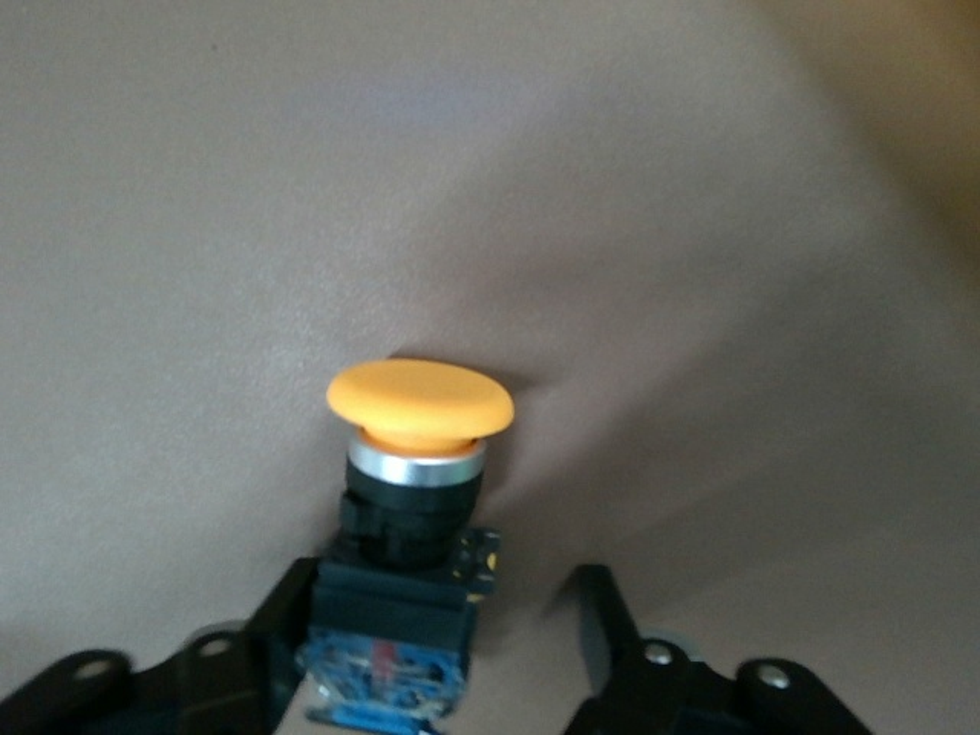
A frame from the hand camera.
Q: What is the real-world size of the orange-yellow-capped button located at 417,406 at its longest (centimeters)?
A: 3.7 centimeters
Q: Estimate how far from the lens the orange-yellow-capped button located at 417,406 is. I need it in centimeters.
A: 11.5 centimeters
